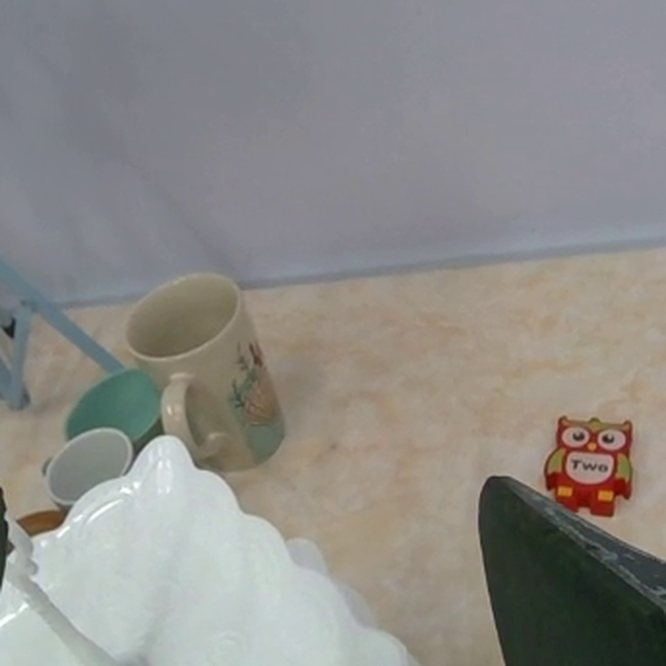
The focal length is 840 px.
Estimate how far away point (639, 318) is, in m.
0.656
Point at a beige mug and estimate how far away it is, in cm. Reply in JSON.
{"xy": [192, 366], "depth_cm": 58.0}
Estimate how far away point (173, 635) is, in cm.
28.2
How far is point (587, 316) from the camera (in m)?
0.674
